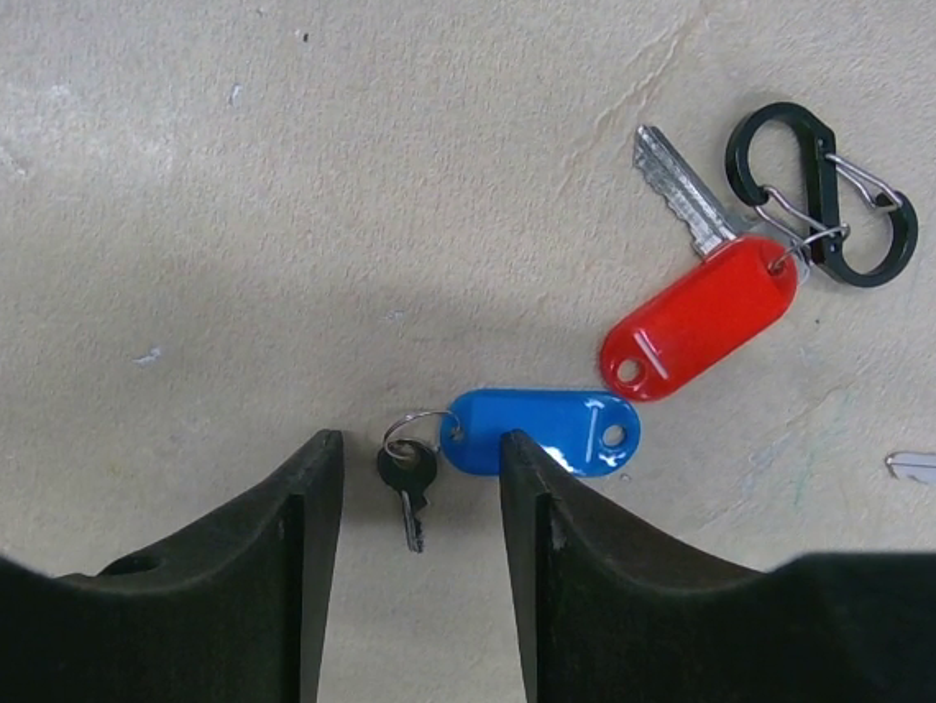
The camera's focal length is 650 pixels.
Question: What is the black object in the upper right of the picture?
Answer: It is an S-shaped carabiner with wire gates.

Question: Report the point-to-point distance between the red tag at (698, 319) and the silver key at (679, 186). I need it in cm. Just the number.
Answer: 3.0

Question: What's the distance from my viewpoint to the red tag at (698, 319), in cm? Just the number.
Answer: 14.6

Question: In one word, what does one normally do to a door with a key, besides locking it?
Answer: Unlock

Question: What is the distance between the camera and the silver key at (679, 186), in cm? Just the number.
Answer: 14.0

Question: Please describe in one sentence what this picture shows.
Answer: The picture shows keys with coloured plastic tags and a black clip lying on a beige surface, with the dark jaws of a gripper at the bottom.

Question: Could you tell me how long the red tag at (698, 319) is in the real world, in cm? Just the number.
Answer: 4.8

